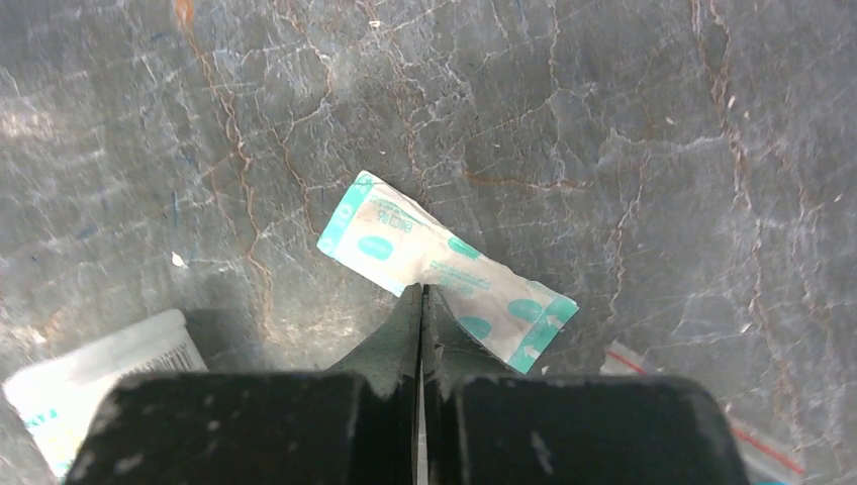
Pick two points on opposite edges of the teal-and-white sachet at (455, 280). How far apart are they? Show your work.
Actual size ≈ 8.8 cm
Edges: (338, 207), (550, 340)
Apparent size = sqrt((550 - 338)^2 + (340 - 207)^2) = 250 px
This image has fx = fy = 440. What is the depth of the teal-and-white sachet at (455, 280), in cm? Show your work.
Depth = focal length * actual size / apparent size = 440 * 8.8 / 250 = 15.5 cm
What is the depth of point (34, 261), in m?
0.153
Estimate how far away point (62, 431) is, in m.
0.113
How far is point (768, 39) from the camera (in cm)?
14.7
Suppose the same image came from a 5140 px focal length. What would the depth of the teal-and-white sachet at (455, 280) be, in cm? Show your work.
Depth = focal length * actual size / apparent size = 5140 * 8.8 / 250 = 180.9 cm
